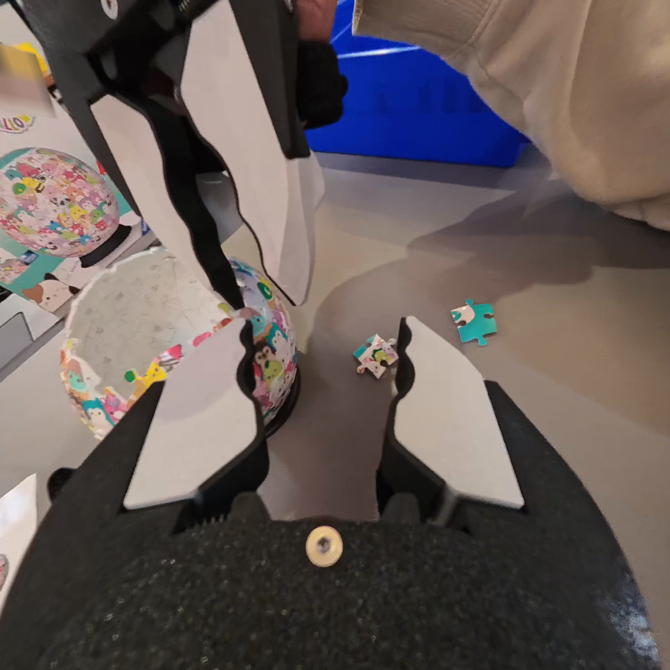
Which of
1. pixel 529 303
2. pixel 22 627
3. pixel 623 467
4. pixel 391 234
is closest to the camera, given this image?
pixel 22 627

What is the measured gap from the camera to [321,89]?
0.104 m

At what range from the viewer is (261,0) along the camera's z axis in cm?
7.7

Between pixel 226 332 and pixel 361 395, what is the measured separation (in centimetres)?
13.0

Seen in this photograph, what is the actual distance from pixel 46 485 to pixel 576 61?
1.510 ft

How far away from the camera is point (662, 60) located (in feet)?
0.490

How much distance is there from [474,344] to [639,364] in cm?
8.9

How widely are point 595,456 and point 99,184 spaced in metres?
0.541

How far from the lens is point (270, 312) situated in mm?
163

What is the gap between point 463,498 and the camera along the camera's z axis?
0.197 ft

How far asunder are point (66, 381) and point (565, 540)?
18.4cm

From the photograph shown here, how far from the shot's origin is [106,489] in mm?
59

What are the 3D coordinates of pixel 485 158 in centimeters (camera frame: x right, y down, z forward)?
(14.8, -17.3, 29.8)

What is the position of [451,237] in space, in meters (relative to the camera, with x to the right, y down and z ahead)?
(0.104, -0.088, 0.271)

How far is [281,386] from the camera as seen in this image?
169mm

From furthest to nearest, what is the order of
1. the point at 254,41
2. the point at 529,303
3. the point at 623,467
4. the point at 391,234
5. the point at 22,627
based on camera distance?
the point at 391,234 → the point at 529,303 → the point at 623,467 → the point at 254,41 → the point at 22,627

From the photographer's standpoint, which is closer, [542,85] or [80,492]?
[80,492]

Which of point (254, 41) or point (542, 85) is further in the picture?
point (542, 85)

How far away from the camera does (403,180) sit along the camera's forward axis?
0.331 meters

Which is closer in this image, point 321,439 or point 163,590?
point 163,590

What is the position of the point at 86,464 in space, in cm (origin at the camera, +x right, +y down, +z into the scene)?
(-5.5, 2.9, 6.4)

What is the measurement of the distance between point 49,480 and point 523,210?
1.532ft

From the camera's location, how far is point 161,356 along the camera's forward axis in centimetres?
12.5
